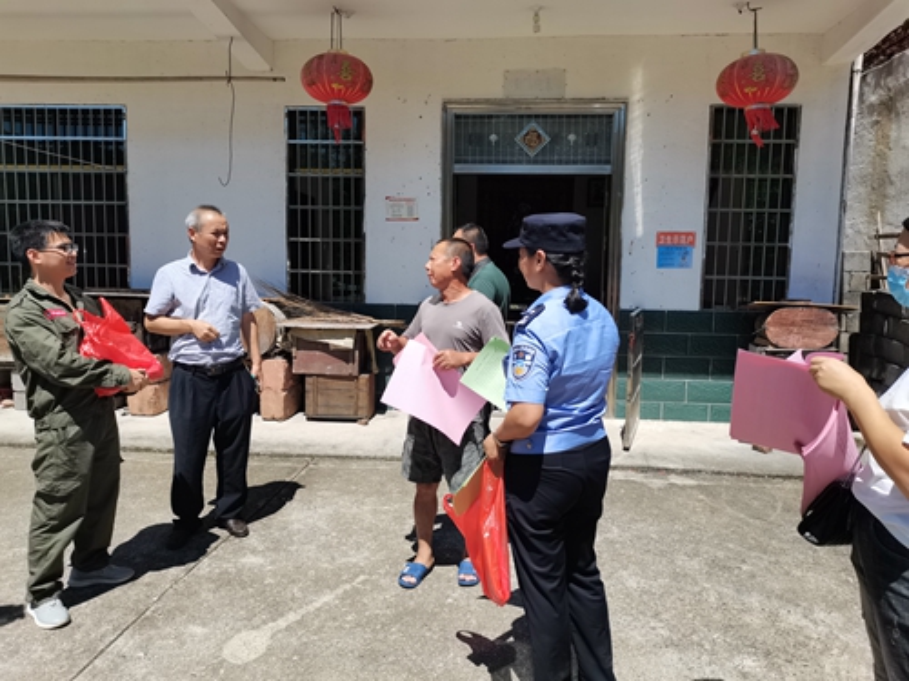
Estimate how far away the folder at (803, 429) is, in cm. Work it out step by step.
Opposite edges: (799, 351), (800, 514)
Physical size ≈ 40.3 cm
Size in pixels = √((800 - 799)² + (514 - 351)²) = 163 px
Focal length ≈ 680 px
Depth = focal length × physical size / size in pixels = 680 × 40.3 / 163 = 168.1 cm
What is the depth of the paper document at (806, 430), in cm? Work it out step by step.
Opposite edges: (799, 352), (800, 513)
Physical size ≈ 39.9 cm
Size in pixels = √((800 - 799)² + (513 - 352)²) = 161 px
Depth = focal length × physical size / size in pixels = 680 × 39.9 / 161 = 168.5 cm
